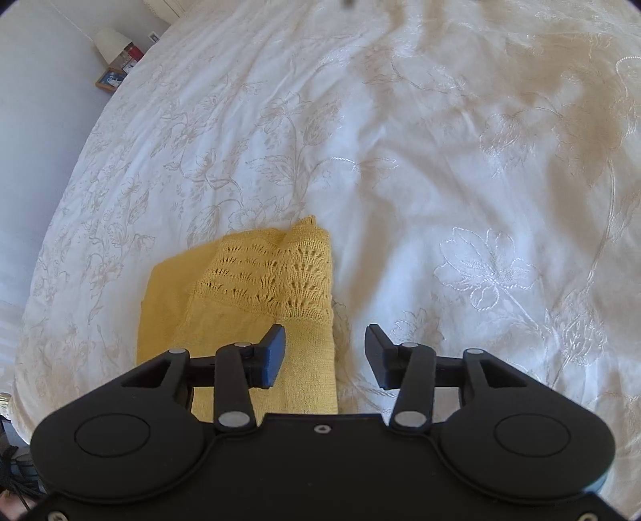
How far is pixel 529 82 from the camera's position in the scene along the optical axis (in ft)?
0.641

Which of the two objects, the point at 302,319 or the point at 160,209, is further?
the point at 160,209

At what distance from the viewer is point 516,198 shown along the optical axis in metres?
0.177

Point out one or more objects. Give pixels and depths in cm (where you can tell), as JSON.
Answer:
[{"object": "lamp", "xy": [109, 42]}, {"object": "lacy openwork band", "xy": [272, 277]}, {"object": "embroidered bedspread", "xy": [460, 180], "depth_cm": 20.0}]

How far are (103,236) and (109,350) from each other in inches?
8.50

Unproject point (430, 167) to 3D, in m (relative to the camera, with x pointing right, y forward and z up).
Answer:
(0.081, 0.214, 0.076)

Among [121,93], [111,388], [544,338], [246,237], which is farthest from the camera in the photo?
[121,93]

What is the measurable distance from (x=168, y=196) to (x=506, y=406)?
407mm

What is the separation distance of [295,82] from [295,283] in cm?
26.7

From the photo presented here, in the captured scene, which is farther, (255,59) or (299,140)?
(255,59)

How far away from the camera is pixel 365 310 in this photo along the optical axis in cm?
19.5

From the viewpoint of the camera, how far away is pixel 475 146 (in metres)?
0.203

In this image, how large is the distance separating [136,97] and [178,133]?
454 millimetres

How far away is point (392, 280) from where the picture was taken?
0.195 metres

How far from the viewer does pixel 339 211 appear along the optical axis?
23.3 centimetres

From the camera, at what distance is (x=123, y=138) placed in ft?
1.730

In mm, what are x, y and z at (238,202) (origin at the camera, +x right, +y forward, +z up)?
(-87, 287, 62)

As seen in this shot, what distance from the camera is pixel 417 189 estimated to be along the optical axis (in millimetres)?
211
